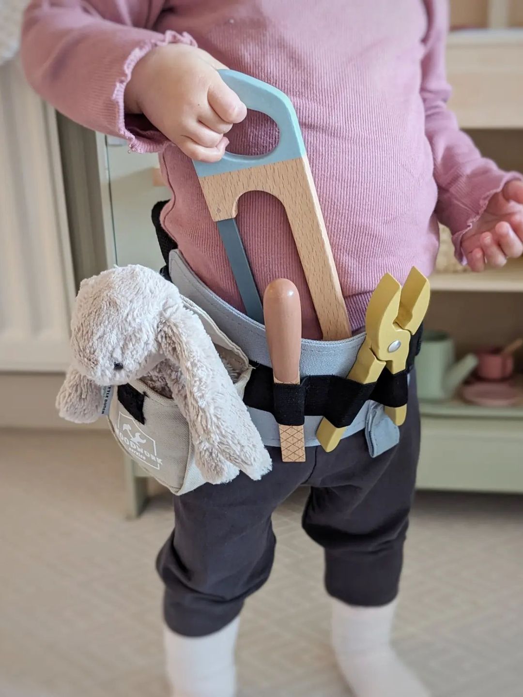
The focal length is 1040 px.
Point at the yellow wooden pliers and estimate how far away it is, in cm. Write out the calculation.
Position in the image: (386, 340)
Endpoints: (328, 451), (416, 269)
Size in the image = √((416 - 328)² + (451 - 269)²) = 202 px
True size ≈ 14.6 cm
Distance = focal length · true size / size in the image = 1040 · 14.6 / 202 = 75.2 cm
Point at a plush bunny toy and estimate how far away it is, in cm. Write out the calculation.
Position in the image: (167, 348)
Endpoints: (79, 290), (266, 472)
Size in the image = √((266 - 79)² + (472 - 290)²) = 261 px
True size ≈ 17.7 cm
Distance = focal length · true size / size in the image = 1040 · 17.7 / 261 = 70.5 cm
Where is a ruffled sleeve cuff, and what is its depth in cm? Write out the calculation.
Position in the image: (134, 121)
Endpoints: (131, 150), (160, 35)
Size in the image = √((160 - 131)² + (150 - 35)²) = 119 px
True size ≈ 8.0 cm
Distance = focal length · true size / size in the image = 1040 · 8.0 / 119 = 69.9 cm
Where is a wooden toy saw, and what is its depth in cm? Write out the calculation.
Position in the image: (292, 195)
Endpoints: (231, 72), (326, 340)
Size in the image = √((326 - 231)² + (340 - 72)²) = 284 px
True size ≈ 19.6 cm
Distance = focal length · true size / size in the image = 1040 · 19.6 / 284 = 71.8 cm
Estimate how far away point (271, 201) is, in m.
0.73
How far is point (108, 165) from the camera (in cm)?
111.6
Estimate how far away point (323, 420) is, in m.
0.78
